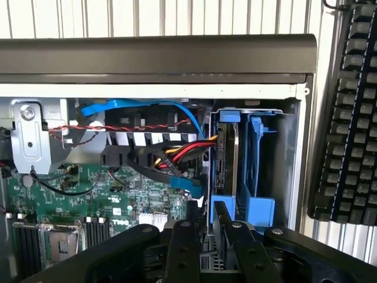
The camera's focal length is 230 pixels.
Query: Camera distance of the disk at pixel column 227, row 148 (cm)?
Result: roughly 20.2 centimetres
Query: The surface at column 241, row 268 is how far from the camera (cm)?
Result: roughly 7.0 centimetres
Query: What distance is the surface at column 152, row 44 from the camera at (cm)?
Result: roughly 17.7 centimetres
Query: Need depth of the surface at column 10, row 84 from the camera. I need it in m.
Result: roughly 0.193 metres
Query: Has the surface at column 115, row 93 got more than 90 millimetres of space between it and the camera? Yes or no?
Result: yes
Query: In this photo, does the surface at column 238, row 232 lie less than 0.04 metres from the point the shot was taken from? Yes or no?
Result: no
